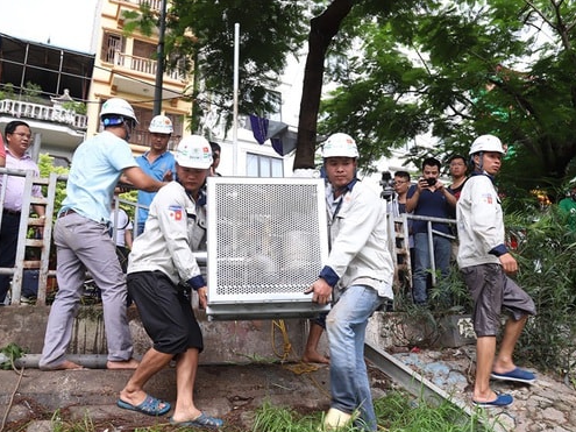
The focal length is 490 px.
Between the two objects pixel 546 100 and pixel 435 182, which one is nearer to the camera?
pixel 435 182

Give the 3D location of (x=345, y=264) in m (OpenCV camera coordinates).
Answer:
(0.34, 0.29, 2.93)

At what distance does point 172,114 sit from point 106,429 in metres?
19.4

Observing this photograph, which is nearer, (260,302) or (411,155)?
(260,302)

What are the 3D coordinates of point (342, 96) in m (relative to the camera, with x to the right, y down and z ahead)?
(1.02, -2.21, 9.11)

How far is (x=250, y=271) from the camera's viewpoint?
114 inches

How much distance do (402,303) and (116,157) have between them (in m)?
2.88

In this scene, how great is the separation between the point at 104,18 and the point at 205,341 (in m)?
20.9

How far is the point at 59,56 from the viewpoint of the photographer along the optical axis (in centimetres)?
2062

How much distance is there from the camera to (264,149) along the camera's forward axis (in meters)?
20.7

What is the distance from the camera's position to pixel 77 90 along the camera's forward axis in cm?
2202

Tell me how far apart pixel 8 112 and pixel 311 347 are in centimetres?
1855

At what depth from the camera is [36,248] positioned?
4305mm

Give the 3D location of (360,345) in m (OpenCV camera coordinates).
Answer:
(0.46, 0.83, 3.13)

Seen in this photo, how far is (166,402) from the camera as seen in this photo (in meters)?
3.20

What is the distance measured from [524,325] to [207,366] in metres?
2.70

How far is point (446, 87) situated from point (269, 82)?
9.63 feet

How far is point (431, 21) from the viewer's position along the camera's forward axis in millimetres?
7203

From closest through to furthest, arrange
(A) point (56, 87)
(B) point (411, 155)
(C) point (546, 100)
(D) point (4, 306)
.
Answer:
(D) point (4, 306) → (C) point (546, 100) → (B) point (411, 155) → (A) point (56, 87)

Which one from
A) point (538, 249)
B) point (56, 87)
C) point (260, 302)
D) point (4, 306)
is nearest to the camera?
point (260, 302)

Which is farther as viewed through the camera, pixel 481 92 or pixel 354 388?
pixel 481 92

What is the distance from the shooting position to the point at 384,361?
398 cm

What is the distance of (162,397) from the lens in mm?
3323
